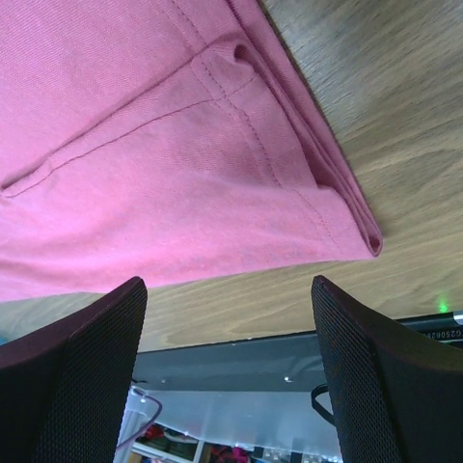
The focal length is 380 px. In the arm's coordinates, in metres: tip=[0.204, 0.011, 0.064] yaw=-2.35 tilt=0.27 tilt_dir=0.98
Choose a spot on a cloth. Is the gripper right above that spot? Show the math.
Cloth: pixel (118, 140)
Spot straight below the gripper: (257, 191)
Error right in the image ~ -0.067 m
Error up in the image ~ 0.017 m
Image right, in the arm's axes = (cos(yaw), sin(yaw)) = (cos(-2.35), sin(-2.35)) = (-0.703, -0.711)
Image up, in the arm's axes = (-sin(yaw), cos(yaw)) = (0.711, -0.703)
Move = error right * image right + error up * image up = -0.067 * (-0.703, -0.711) + 0.017 * (0.711, -0.703) = (0.059, 0.036) m
Goal = tip + move = (0.204, 0.011) + (0.059, 0.036) = (0.263, 0.047) m
Length of the move = sqrt(0.059**2 + 0.036**2) = 0.069 m
Lined up (within 0.02 m)? 0.069 >= 0.02, so no
